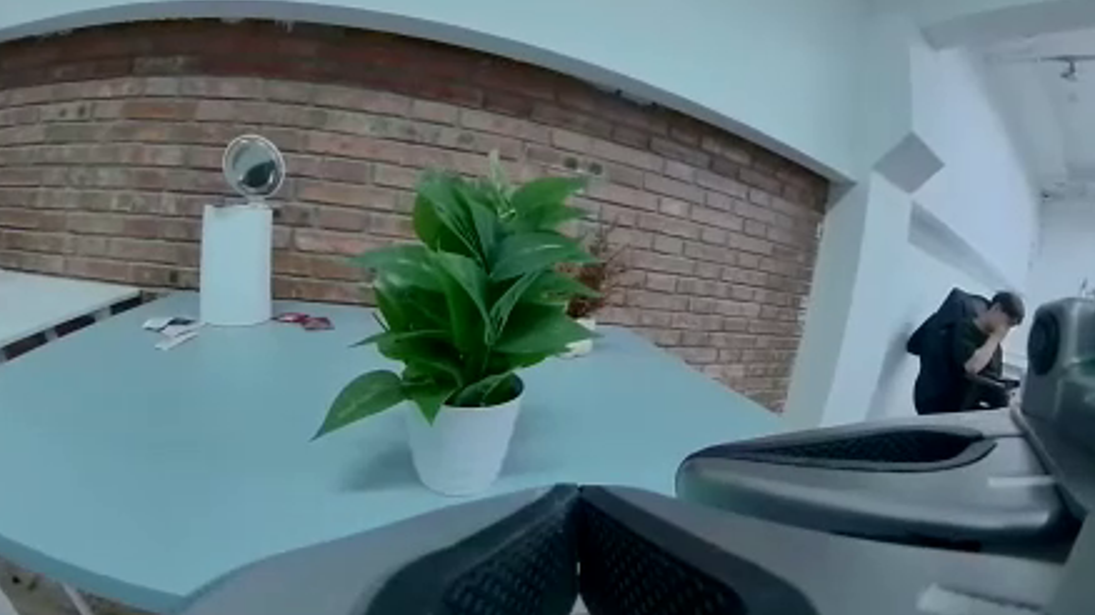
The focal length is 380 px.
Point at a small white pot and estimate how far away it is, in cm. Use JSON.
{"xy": [456, 453], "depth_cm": 27.9}
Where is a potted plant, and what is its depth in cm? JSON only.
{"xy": [473, 301], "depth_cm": 23.7}
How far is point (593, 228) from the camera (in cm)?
101.4
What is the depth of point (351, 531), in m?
0.23
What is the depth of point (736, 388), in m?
1.35
